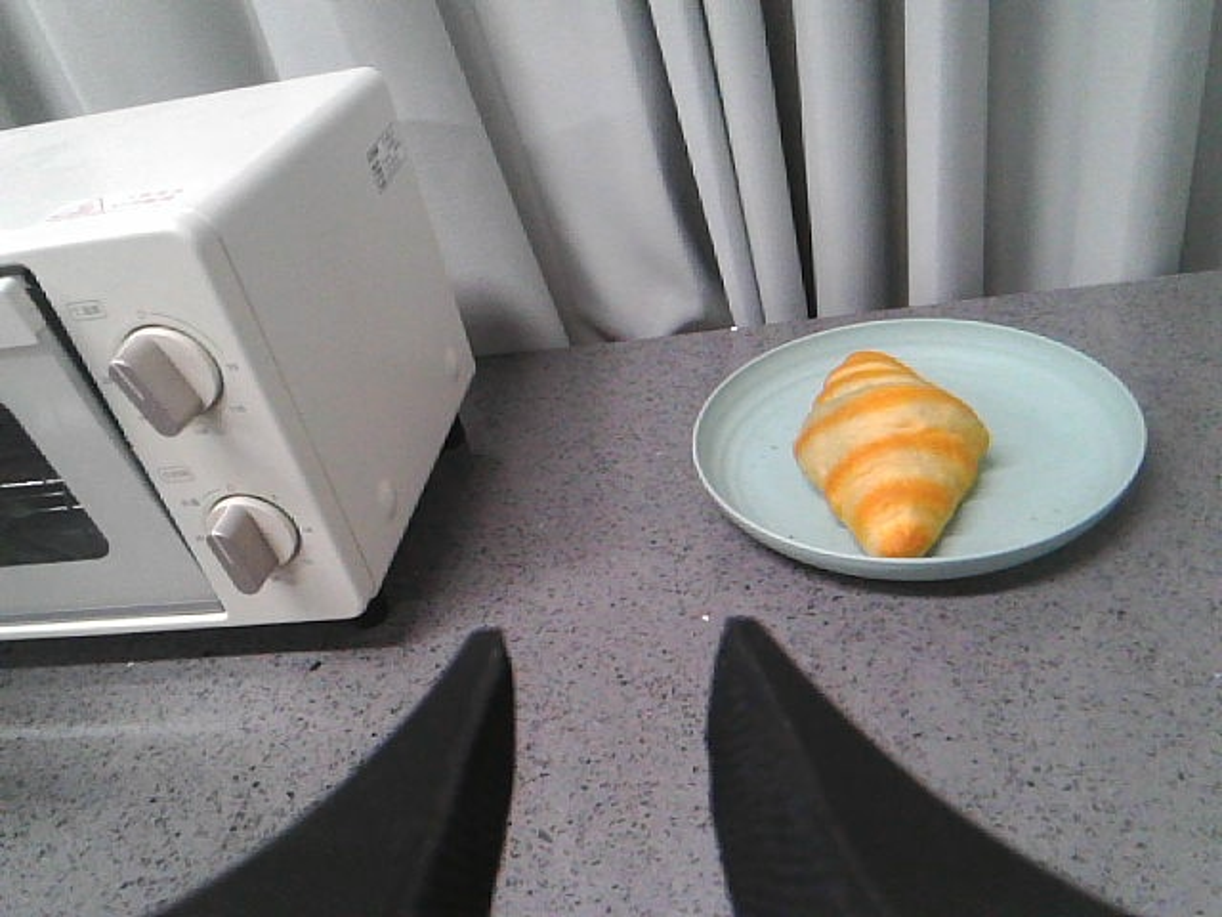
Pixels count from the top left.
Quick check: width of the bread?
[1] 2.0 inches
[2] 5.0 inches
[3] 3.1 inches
3
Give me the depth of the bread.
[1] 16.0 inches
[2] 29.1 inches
1
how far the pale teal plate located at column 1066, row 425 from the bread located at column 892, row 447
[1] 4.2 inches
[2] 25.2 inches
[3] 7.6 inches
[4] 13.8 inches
1
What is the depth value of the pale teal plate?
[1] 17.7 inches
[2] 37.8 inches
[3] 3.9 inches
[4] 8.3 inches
1
